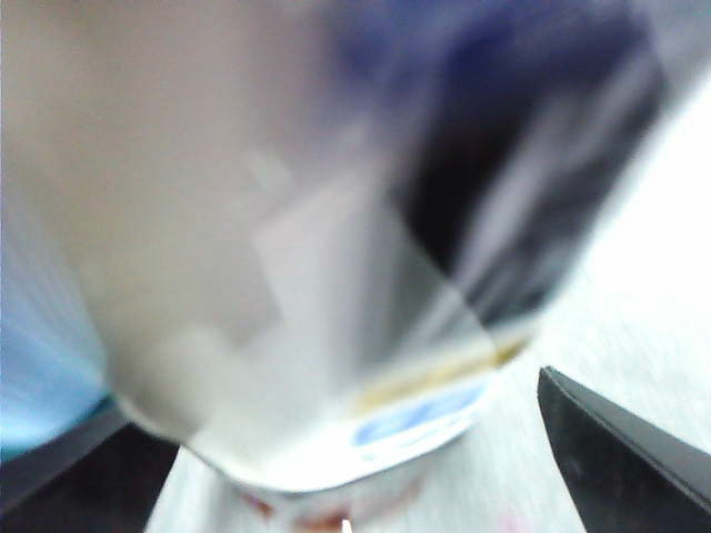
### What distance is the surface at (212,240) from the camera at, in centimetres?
12.3 cm.

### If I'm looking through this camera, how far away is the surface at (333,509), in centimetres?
15.1 cm.

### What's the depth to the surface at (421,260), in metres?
0.171 m.

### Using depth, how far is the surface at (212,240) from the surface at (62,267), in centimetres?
3.6 cm.

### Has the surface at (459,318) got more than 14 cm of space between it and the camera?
Yes.

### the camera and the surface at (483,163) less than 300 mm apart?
Yes.

